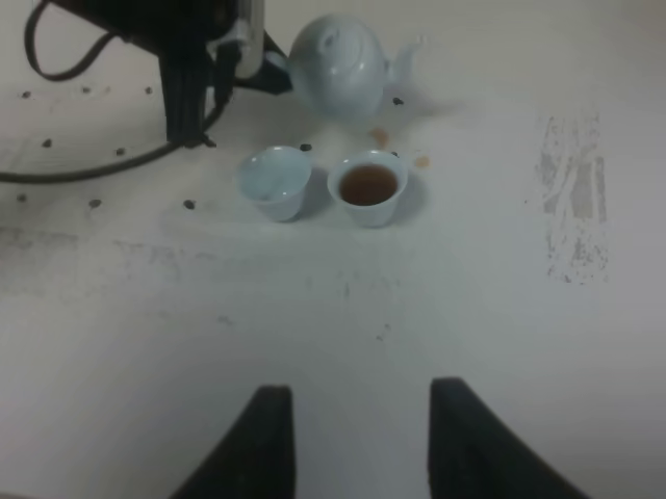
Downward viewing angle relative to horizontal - 50 degrees
